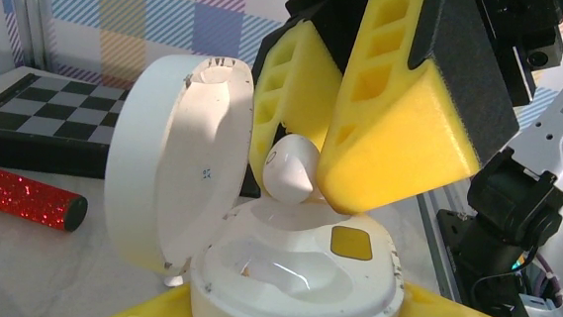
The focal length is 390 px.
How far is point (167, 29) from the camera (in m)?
0.71
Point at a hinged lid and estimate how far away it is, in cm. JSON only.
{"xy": [180, 142], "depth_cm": 8.3}
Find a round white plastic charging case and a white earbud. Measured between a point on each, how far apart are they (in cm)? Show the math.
Round white plastic charging case: at (295, 316), depth ≈ 6.5 cm
White earbud: at (293, 158), depth ≈ 9.6 cm
Difference in the image plane ≈ 2.6 cm
Depth difference = 9.6 - 6.5 = 3.1 cm
Distance = sqrt(difference in the image plane^2 + depth difference^2) = sqrt(2.6^2 + 3.1^2) = 4.0 cm
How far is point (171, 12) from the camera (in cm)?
69.1
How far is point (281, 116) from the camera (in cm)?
11.9
